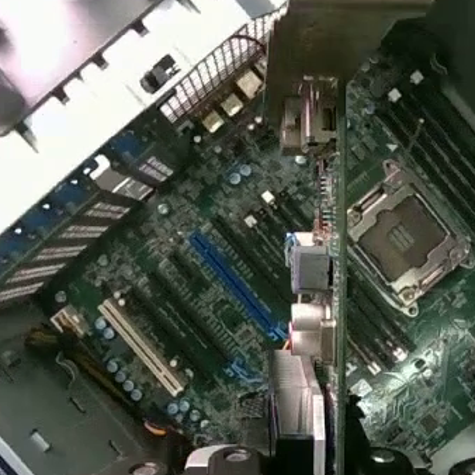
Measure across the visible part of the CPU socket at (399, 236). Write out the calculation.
Actual size: about 8.4 cm
Opposite edges: (360, 200), (443, 277)
Apparent size = sqrt((443 - 360)^2 + (277 - 200)^2) = 113 px
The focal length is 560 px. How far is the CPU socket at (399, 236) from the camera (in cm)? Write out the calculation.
Distance = focal length * actual size / apparent size = 560 * 8.4 / 113 = 41.6 cm
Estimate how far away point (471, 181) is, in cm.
40.8
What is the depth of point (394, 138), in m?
0.408
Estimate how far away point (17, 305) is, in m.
0.384
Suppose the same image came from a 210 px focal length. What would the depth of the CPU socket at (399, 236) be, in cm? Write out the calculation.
Distance = focal length * actual size / apparent size = 210 * 8.4 / 113 = 15.6 cm
